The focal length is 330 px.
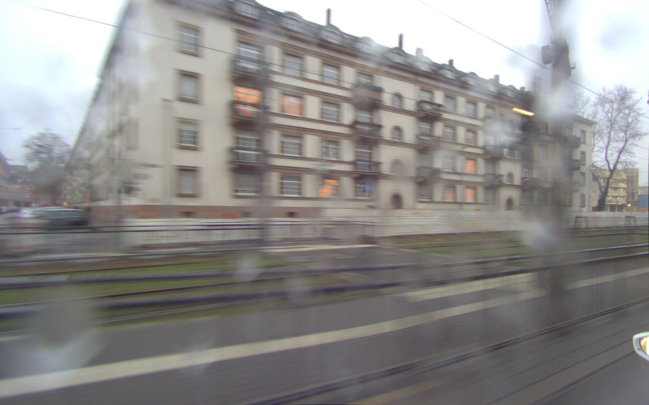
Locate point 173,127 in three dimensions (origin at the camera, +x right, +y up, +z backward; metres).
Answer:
(-10.37, 5.03, -22.52)

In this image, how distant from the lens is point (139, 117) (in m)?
21.5

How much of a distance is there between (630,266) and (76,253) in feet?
38.7

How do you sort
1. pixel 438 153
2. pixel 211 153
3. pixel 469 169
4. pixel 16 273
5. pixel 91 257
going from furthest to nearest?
1. pixel 469 169
2. pixel 438 153
3. pixel 211 153
4. pixel 91 257
5. pixel 16 273

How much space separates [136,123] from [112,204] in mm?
11998

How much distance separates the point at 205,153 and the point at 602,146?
208 ft

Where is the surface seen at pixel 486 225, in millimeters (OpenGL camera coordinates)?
(10539, -1344, -21996)

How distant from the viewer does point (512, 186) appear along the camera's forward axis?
42445mm

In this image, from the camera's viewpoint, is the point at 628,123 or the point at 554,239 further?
the point at 628,123

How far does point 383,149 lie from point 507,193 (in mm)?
20519

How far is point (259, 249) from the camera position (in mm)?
11470

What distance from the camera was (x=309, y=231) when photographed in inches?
685

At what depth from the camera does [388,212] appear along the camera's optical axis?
2015cm

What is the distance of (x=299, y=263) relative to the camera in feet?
29.8

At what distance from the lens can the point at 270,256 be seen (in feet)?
33.3

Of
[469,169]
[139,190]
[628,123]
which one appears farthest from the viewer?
[628,123]

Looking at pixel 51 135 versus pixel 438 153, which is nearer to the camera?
pixel 438 153

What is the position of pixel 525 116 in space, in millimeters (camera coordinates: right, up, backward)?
(3880, 1664, -6515)

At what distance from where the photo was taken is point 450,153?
3678 centimetres

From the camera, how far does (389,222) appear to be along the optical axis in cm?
1768

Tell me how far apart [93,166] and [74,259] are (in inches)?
1815

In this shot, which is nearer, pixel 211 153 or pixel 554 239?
pixel 554 239

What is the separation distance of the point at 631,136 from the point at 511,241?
185 ft
